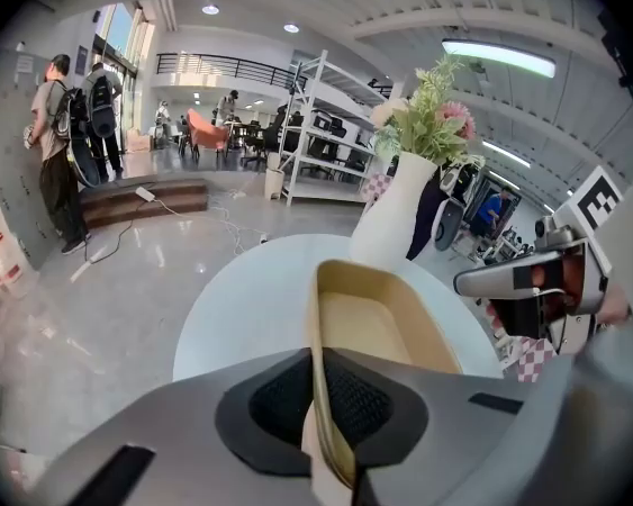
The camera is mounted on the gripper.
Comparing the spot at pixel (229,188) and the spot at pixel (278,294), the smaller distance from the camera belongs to the spot at pixel (278,294).
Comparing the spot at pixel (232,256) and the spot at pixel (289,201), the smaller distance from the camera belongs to the spot at pixel (232,256).
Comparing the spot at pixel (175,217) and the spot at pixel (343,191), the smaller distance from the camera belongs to the spot at pixel (175,217).
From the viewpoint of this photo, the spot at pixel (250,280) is 0.7 feet away.
